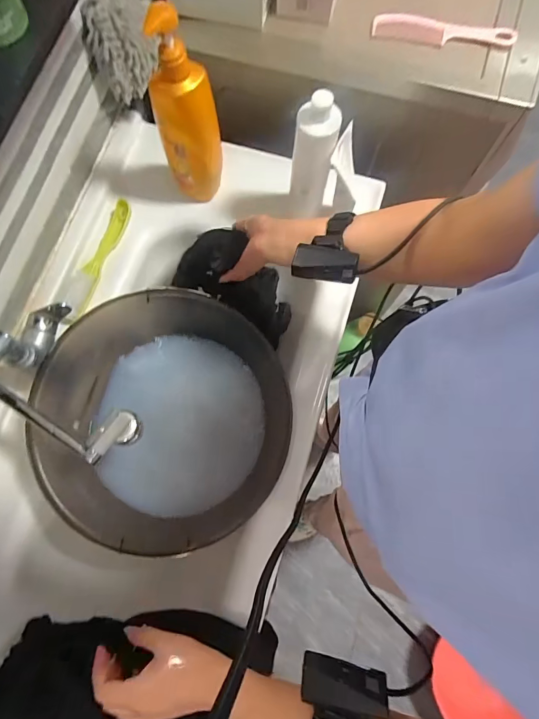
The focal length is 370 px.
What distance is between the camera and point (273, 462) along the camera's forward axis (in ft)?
1.99

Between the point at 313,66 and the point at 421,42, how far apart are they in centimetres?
16.9

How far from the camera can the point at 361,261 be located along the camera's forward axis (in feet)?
1.39

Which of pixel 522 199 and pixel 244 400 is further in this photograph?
pixel 244 400

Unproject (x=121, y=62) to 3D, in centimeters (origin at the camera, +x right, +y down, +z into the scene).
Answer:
(-23.0, -44.7, 59.3)

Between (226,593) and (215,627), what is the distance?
0.05 m

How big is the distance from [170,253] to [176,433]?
35.3cm

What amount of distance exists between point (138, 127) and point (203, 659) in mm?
830

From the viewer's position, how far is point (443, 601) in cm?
22.0

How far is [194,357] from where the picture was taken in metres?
0.65

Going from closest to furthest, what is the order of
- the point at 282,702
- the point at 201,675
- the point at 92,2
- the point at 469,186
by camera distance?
the point at 282,702 → the point at 201,675 → the point at 92,2 → the point at 469,186

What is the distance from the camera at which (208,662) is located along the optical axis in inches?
12.89

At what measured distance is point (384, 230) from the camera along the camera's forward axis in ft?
1.41

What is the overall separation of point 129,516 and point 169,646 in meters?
0.23

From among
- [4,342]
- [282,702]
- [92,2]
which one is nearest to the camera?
[282,702]

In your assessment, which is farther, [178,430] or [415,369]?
[178,430]

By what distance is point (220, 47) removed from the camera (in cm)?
64.4

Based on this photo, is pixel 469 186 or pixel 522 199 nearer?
pixel 522 199

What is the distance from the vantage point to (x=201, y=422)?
584mm

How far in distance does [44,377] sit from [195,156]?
407 mm

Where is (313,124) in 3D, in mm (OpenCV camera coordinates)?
(55, -308, 529)

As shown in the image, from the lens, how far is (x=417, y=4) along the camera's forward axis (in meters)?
0.76

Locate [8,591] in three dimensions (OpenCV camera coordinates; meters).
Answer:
(-0.395, 0.353, 0.499)
